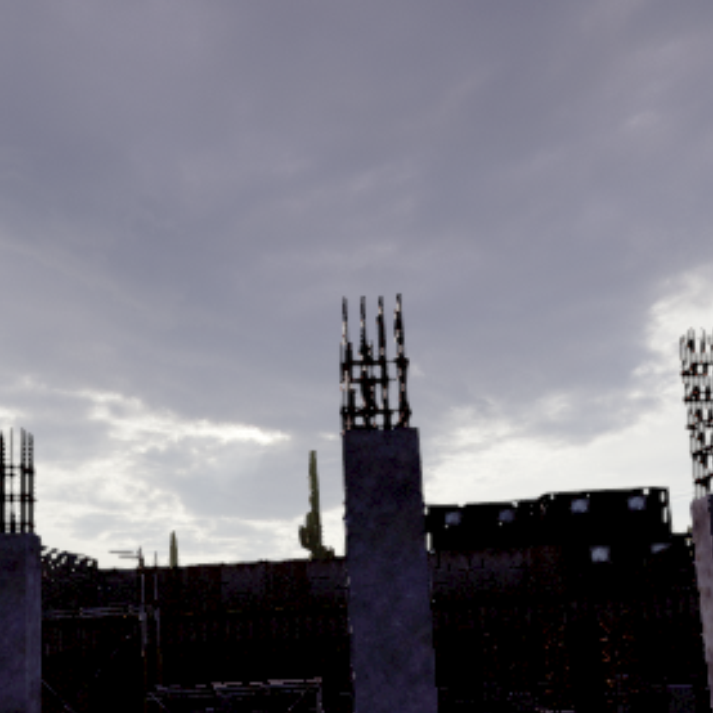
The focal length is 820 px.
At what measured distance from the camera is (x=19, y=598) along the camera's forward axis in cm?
1070

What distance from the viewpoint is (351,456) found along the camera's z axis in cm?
633

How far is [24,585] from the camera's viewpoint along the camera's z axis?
1076 cm

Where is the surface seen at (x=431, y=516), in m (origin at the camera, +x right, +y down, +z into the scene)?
(3.96, 8.63, 42.92)

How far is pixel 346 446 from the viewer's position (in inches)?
250

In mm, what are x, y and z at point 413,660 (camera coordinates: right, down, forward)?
(426, 2273, 5838)

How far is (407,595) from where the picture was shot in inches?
236

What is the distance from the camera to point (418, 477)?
6.28 m

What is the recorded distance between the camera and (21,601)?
10.7 m

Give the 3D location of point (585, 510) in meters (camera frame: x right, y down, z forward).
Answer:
(11.42, 7.88, 40.62)

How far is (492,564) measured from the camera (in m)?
37.3

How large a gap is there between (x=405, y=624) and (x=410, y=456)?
1.28 meters

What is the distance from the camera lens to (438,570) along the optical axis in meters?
37.2
